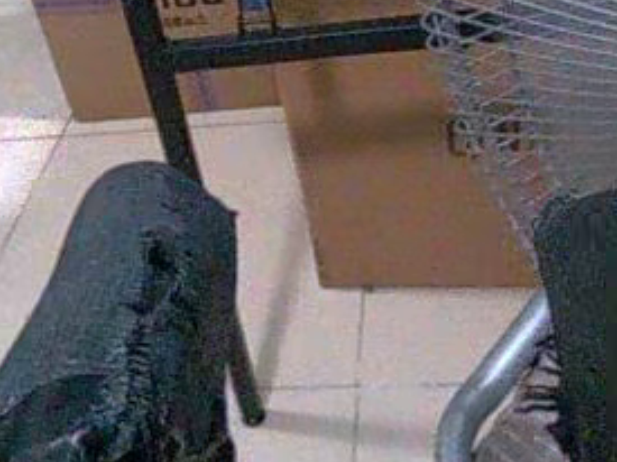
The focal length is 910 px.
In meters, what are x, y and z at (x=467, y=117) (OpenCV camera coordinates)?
(0.060, -0.043, 0.343)

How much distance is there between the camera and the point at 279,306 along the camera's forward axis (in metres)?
1.122

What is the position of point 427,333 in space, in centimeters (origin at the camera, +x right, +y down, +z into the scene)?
(13.4, 11.4, 105.1)

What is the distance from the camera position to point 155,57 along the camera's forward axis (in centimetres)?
77.0

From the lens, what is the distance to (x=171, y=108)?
796 millimetres

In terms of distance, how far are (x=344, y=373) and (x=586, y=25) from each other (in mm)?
786

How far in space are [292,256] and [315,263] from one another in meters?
0.034

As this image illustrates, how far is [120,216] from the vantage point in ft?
0.267

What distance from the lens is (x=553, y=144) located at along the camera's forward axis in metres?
0.312

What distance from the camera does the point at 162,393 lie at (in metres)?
0.067

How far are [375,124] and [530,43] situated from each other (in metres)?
0.633

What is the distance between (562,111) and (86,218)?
24.5 cm

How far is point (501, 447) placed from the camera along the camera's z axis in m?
0.471

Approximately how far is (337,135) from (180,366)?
88.6 centimetres

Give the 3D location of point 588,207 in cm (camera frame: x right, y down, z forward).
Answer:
(2.9, -0.2, 9.4)

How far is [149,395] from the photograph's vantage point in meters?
0.065

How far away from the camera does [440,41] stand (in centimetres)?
33.4
